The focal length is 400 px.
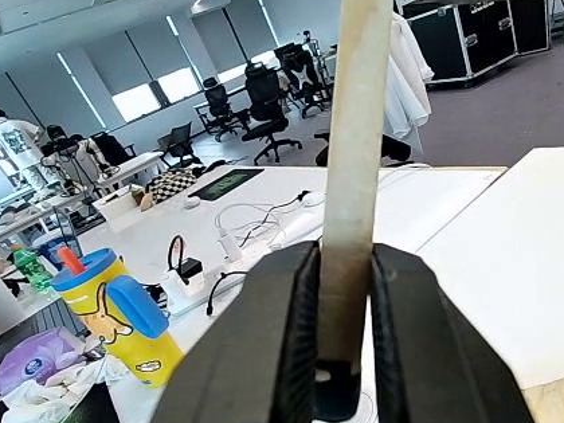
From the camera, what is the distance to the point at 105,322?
1.905ft

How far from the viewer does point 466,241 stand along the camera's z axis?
58.7cm

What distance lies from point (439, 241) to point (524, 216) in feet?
0.426

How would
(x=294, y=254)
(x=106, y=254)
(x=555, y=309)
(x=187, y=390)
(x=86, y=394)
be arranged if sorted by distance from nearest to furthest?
(x=187, y=390) → (x=294, y=254) → (x=555, y=309) → (x=106, y=254) → (x=86, y=394)

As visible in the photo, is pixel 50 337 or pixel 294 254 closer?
pixel 294 254

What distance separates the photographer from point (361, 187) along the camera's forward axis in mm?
88

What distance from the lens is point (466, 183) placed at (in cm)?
74.8

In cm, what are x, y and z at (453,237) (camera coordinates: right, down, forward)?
(27.0, 4.0, 60.9)

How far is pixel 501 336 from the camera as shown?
0.408 m

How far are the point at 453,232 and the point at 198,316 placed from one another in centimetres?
48.1

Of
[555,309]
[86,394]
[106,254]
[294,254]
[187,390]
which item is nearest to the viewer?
[187,390]

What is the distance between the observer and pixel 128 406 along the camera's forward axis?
2.046 ft

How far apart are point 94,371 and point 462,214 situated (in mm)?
669

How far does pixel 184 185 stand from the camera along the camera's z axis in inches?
73.02

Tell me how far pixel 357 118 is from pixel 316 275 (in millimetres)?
36

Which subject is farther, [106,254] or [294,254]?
[106,254]

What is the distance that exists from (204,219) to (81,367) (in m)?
0.623

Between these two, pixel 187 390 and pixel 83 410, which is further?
pixel 83 410

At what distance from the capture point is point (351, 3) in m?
0.091

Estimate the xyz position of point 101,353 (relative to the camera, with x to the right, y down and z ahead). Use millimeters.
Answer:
(-324, 260, 785)

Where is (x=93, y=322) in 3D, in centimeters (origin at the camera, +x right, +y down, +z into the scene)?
(-25.0, 15.1, 58.3)

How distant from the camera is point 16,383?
716 millimetres

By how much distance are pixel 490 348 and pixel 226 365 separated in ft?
0.134
